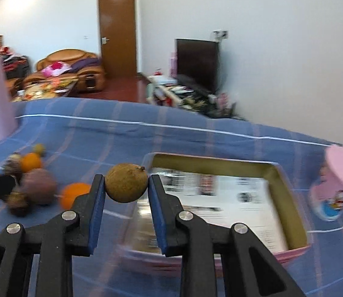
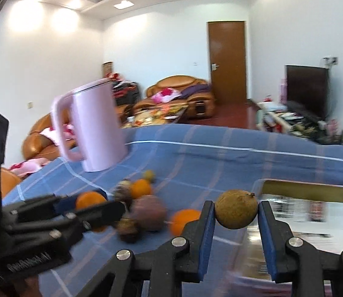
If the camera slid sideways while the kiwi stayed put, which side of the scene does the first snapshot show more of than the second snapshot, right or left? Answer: Right
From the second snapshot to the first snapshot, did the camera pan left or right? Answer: Right
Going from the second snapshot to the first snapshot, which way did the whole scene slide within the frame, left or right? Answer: Left
